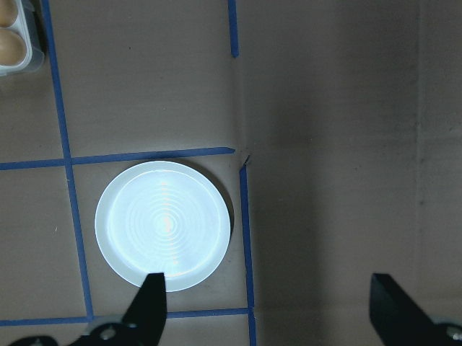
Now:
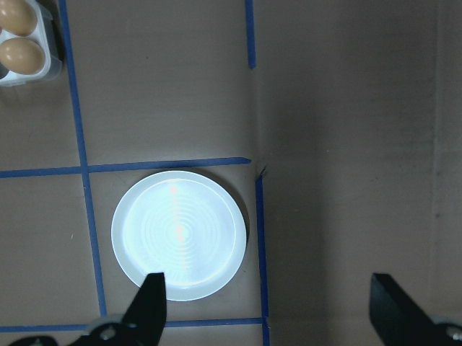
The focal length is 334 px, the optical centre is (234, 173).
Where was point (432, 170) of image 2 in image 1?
[415, 157]
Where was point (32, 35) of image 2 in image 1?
[12, 26]
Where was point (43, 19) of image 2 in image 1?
[24, 10]
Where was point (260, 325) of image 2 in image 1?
[246, 315]
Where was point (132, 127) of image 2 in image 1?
[115, 118]
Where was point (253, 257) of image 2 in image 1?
[238, 247]
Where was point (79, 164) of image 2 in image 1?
[62, 156]
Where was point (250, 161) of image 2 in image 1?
[233, 150]
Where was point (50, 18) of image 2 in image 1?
[32, 9]
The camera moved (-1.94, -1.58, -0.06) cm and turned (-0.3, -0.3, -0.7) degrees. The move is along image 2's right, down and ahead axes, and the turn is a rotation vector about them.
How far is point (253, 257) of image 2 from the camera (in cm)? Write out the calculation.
Match in image 1: (238, 247)
Lens distortion: small
With the camera's turn undone = (238, 247) rotated by (0.3, 0.3, 0.7) degrees = (239, 245)
Shift in x = 239 − 253 = -14 px
Pixels from centre = 239 − 234 = 5 px
Depth = (focal length × move right − pixels from centre × move ahead) / shift = (334 × (-1.94) − 5 × (-0.06)) / (-14) = (-647.96 − (-0.3)) / (-14) = -647.66 / (-14) = 46.3 cm
